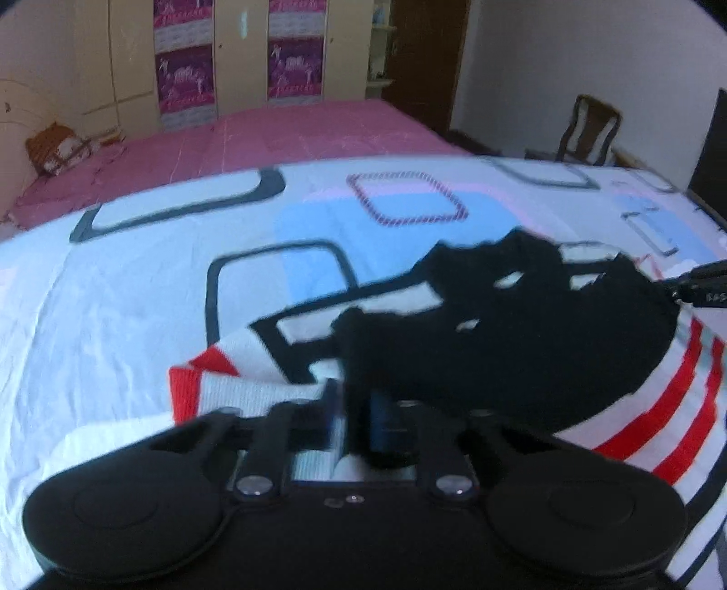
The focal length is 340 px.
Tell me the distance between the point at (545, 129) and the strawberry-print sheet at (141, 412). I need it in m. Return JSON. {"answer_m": null}
i need the depth for the point at (516, 92)
I need it in m. Return JSON. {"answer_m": 2.28}
